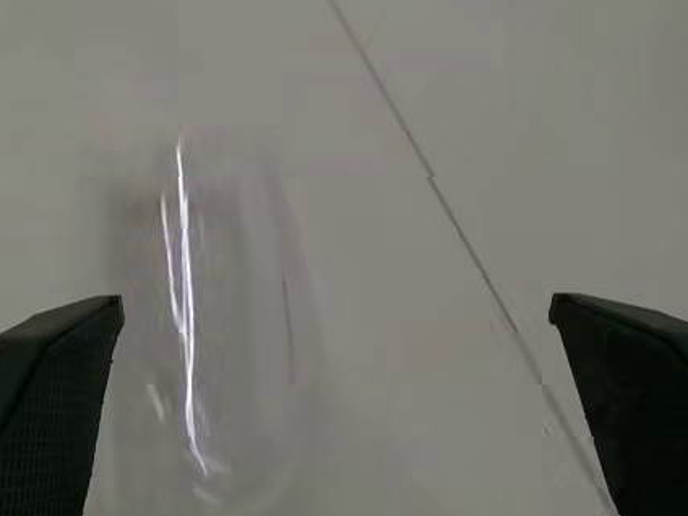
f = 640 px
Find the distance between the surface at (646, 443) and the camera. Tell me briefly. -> Maybe 8.1 centimeters.
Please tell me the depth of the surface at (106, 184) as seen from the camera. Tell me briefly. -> 20.9 centimeters from the camera.
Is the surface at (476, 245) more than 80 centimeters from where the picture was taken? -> No.
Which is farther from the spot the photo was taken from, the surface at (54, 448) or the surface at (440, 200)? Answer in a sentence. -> The surface at (440, 200) is the more distant one.
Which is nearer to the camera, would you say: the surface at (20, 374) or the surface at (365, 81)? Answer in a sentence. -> Pretty sure it's the surface at (20, 374).
